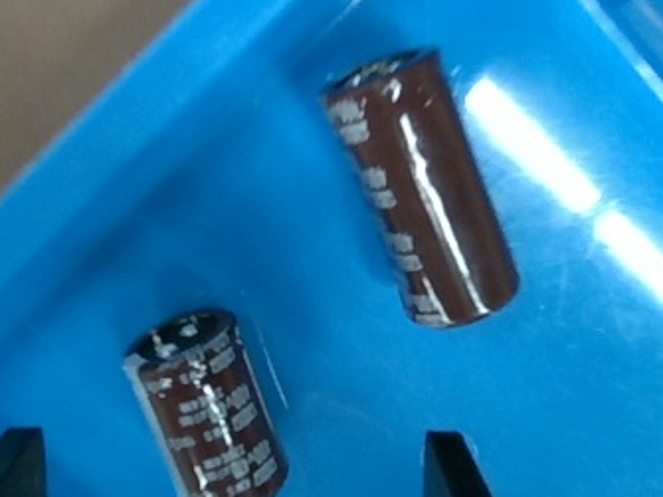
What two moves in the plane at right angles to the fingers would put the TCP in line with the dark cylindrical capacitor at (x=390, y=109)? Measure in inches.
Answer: right 1.3 / up 3.1
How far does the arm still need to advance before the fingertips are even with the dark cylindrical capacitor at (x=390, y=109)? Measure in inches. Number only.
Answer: 0.3
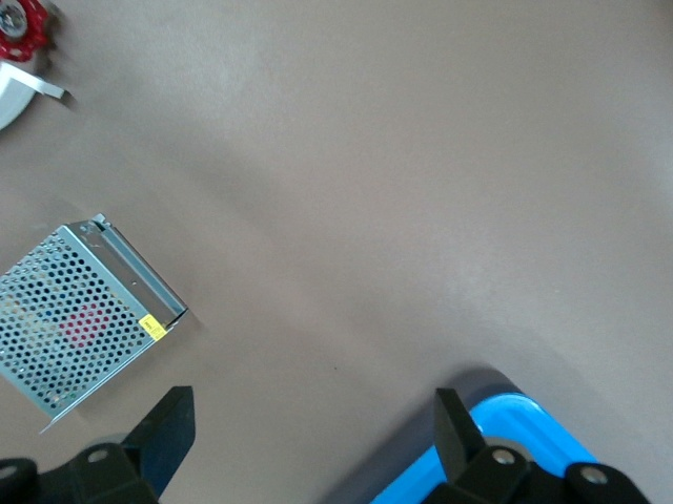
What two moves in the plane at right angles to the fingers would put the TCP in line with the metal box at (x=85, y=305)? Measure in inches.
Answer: left 6.5 / up 0.7
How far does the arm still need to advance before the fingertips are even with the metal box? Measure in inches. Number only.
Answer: 4.6
